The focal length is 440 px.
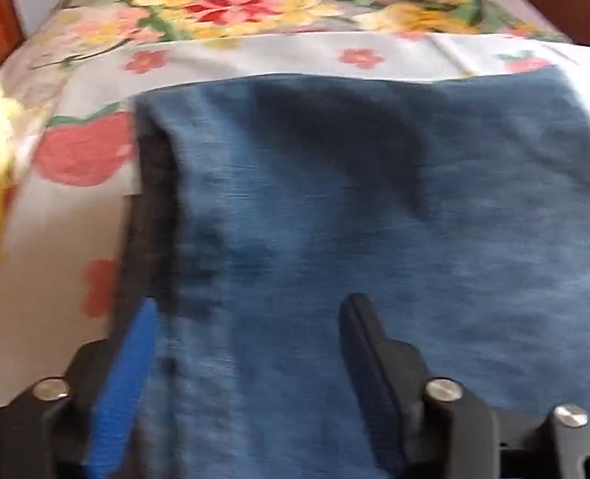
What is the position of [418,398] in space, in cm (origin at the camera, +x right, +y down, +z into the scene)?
(2.4, 3.1, 8.0)

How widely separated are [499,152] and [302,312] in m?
0.118

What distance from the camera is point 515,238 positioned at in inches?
6.97

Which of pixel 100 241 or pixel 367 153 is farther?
pixel 100 241

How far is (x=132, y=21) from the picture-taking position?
0.877 meters

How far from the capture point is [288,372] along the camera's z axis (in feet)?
0.483

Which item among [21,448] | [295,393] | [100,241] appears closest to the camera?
[21,448]

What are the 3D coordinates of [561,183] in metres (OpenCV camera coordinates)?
(0.132, -0.024, 0.191)

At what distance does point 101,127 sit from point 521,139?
0.243m

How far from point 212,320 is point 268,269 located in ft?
0.094

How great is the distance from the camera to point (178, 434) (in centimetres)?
12.7

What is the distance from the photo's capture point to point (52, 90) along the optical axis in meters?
0.628

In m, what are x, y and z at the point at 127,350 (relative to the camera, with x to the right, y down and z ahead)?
(-0.037, 0.025, 0.093)

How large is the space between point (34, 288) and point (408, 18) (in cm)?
104.3

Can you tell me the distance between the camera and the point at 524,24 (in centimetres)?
102.9

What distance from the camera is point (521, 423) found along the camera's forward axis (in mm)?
78

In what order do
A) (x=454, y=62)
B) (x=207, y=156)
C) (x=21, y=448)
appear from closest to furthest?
(x=21, y=448) → (x=207, y=156) → (x=454, y=62)

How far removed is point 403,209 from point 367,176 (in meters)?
0.021

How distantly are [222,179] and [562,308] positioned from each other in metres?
0.149

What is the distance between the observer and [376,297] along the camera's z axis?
0.166 meters

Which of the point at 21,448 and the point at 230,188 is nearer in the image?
the point at 21,448

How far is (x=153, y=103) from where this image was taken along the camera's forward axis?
0.164 m
